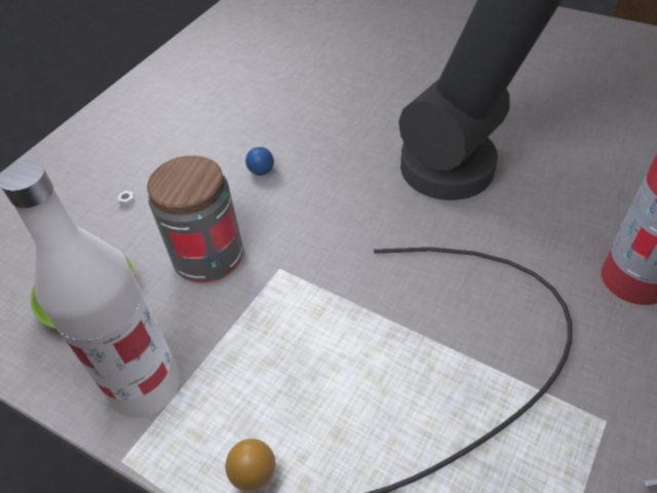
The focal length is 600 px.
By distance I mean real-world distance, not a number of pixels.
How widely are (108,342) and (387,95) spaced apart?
2.026 feet

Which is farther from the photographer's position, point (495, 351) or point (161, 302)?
point (161, 302)

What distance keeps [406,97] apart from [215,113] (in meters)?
0.303

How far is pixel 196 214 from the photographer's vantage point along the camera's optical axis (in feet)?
2.082

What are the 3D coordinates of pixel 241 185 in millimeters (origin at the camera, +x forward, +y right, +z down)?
(831, -121, -85)

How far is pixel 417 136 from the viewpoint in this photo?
2.469 feet

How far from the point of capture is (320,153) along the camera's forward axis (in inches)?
34.15

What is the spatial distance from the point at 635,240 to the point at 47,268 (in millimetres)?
560

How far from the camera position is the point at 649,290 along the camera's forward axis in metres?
0.652

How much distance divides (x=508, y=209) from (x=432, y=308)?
0.631 ft

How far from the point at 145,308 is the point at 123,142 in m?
0.450

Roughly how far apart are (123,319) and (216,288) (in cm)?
21.6

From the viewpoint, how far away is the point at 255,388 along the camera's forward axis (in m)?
0.627

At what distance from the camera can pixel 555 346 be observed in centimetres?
64.4

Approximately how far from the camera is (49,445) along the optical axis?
1580mm

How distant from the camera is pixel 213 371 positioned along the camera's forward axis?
2.110 ft

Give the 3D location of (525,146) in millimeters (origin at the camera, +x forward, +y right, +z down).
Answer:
(857, 282, -144)

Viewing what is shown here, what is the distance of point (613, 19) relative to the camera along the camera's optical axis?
1.069m

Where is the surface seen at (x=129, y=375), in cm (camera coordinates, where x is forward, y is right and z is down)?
(55.2, -18.4, 11.9)

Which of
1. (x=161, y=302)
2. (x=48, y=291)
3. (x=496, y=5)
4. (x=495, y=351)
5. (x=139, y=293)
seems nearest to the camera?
(x=48, y=291)

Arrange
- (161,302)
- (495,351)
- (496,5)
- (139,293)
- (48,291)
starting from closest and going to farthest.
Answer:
(48,291)
(139,293)
(496,5)
(495,351)
(161,302)

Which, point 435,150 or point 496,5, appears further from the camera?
point 435,150

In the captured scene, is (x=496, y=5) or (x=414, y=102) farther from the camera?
(x=414, y=102)
